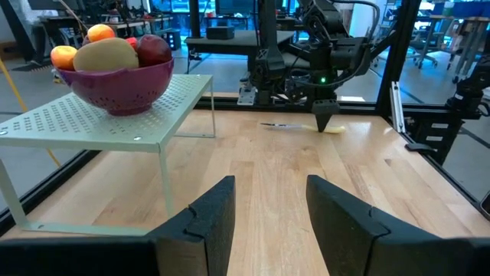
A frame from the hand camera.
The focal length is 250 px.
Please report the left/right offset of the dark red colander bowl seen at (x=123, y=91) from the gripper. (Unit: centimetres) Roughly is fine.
left: 16
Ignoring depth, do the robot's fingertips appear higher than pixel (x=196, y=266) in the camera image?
yes
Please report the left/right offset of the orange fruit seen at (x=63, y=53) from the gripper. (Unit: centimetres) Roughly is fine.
left: 23
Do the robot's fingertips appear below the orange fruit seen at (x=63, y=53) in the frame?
yes
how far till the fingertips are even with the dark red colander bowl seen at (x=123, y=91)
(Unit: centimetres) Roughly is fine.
21
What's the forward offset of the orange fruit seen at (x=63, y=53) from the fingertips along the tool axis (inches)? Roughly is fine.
8
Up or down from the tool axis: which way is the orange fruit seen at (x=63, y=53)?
up
